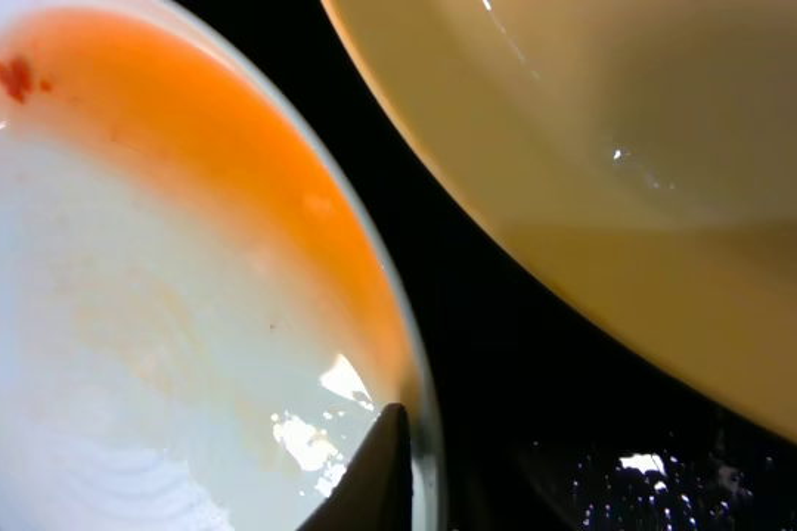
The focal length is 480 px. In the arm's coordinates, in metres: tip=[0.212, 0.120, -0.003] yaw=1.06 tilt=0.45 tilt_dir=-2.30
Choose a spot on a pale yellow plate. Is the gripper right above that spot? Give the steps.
Pale yellow plate: at (635, 130)
Where the gripper would land: (424, 431)
Offset right in the image ~ 0.031 m
Offset up in the image ~ 0.060 m
Image right, in the arm's axes = (cos(yaw), sin(yaw)) = (cos(1.06), sin(1.06)) = (0.489, 0.872)
Image up, in the arm's axes = (-sin(yaw), cos(yaw)) = (-0.872, 0.489)
Move = offset right * image right + offset up * image up = 0.031 * (0.489, 0.872) + 0.060 * (-0.872, 0.489) = (-0.037, 0.056) m
Target = tip + move = (0.212, 0.120) + (-0.037, 0.056) = (0.175, 0.176) m
Distance to move = sqrt((-0.037)**2 + 0.056**2) = 0.067 m
Lined up (within 0.02 m)? 0.067 >= 0.02, so no
